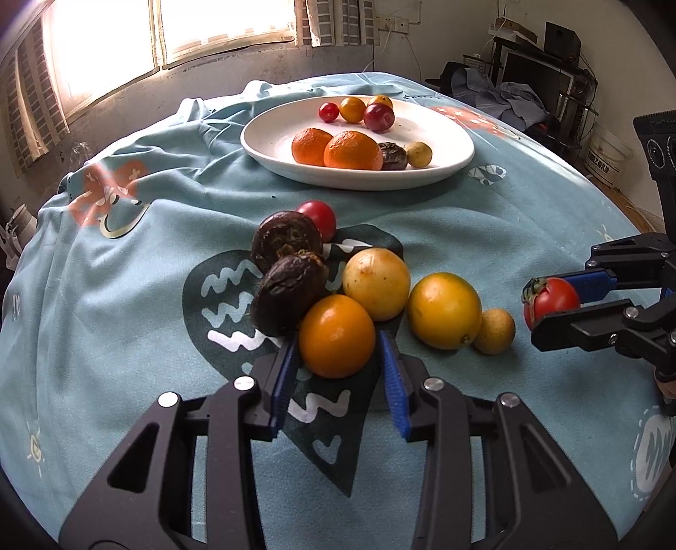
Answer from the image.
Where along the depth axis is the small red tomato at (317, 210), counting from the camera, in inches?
~6.4 inches

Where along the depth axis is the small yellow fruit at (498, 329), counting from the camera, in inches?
~4.4 inches

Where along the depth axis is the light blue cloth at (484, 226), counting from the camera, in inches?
~6.6 inches

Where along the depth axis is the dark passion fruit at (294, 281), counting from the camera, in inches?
~4.3 inches

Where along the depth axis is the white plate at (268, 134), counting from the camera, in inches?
~10.8 inches

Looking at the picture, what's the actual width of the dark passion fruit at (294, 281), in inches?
~1.0 inches

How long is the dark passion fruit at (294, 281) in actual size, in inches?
~1.7 inches

